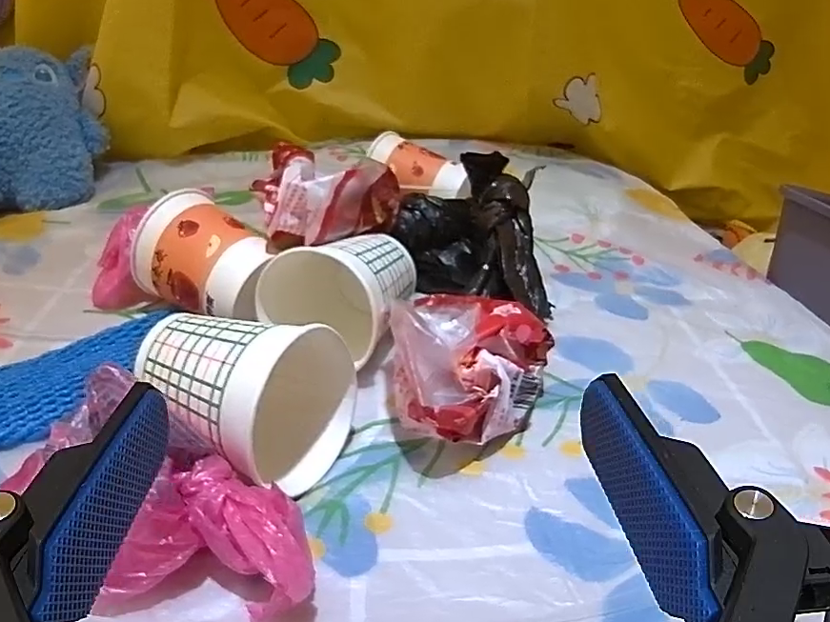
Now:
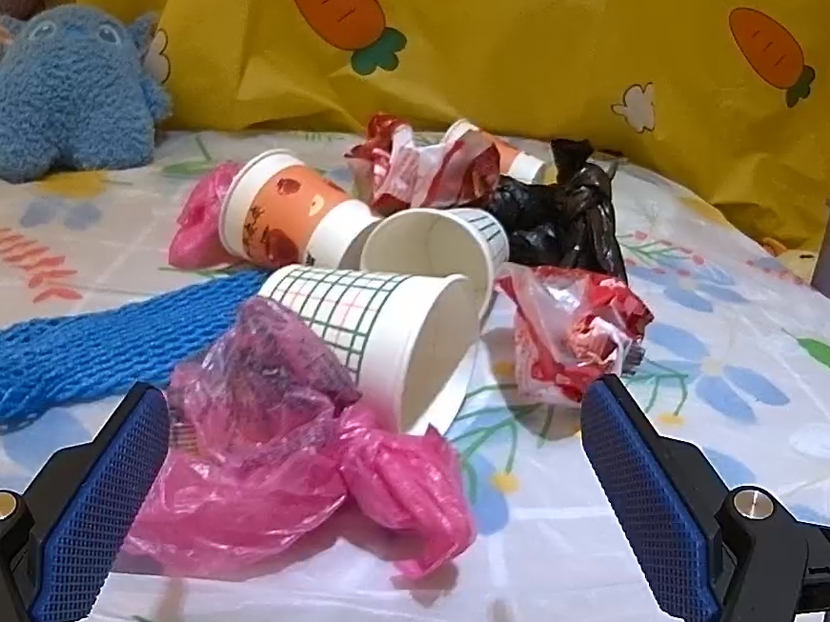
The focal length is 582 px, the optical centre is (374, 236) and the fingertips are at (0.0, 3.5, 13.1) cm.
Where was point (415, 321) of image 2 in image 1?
[261, 376]
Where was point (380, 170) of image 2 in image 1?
[269, 208]
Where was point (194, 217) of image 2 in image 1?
[113, 260]
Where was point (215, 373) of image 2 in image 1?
[84, 431]
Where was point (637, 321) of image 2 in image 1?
[536, 348]
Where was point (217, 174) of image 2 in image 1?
[131, 216]
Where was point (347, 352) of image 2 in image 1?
[208, 405]
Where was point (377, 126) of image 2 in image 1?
[280, 155]
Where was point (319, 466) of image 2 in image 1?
[160, 520]
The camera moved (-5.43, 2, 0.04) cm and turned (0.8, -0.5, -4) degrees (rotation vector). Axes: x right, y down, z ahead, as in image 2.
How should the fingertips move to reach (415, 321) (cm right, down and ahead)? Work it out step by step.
In image 1: (261, 376)
Lens distortion: small
Corrected for the turn = (261, 376) rotated by (-0.8, 0.5, 4) degrees = (256, 376)
Shift in x = 256 - 415 = -159 px
Pixels from centre = 256 - 374 = -118 px
Depth = (focal length * move right - pixels from centre * move ahead) / shift = (582 * (-5.43) - (-118) * 0.04) / (-159) = (-3160.26 - (-4.72)) / (-159) = -3155.54 / (-159) = 19.8 cm
Right of the camera = (x - centre x) * depth / focal length = (415 - 374) * 19.8 / 582 = 1.4 cm
Down from the camera = (y - centre y) * depth / focal length = (321 - 236) * 19.8 / 582 = 2.9 cm
Offset = (right, down, depth) - fingertips = (1.4, 2.9, 19.8) - (0.0, 3.5, 13.1) = (1.4, -0.6, 6.7) cm
Between the fingers? no
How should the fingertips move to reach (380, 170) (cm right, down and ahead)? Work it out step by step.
In image 1: (269, 208)
Lens distortion: small
Corrected for the turn = (269, 208) rotated by (-0.8, 0.5, 4) degrees = (276, 209)
Shift in x = 276 - 380 = -104 px
Pixels from centre = 276 - 374 = -98 px
Depth = (focal length * move right - pixels from centre * move ahead) / shift = (582 * (-5.43) - (-98) * 0.04) / (-104) = (-3160.26 - (-3.92)) / (-104) = -3156.34 / (-104) = 30.3 cm
Right of the camera = (x - centre x) * depth / focal length = (380 - 374) * 30.3 / 582 = 0.3 cm
Down from the camera = (y - centre y) * depth / focal length = (170 - 236) * 30.3 / 582 = -3.4 cm
Offset = (right, down, depth) - fingertips = (0.3, -3.4, 30.3) - (0.0, 3.5, 13.1) = (0.3, -6.9, 17.2) cm
Between the fingers? no
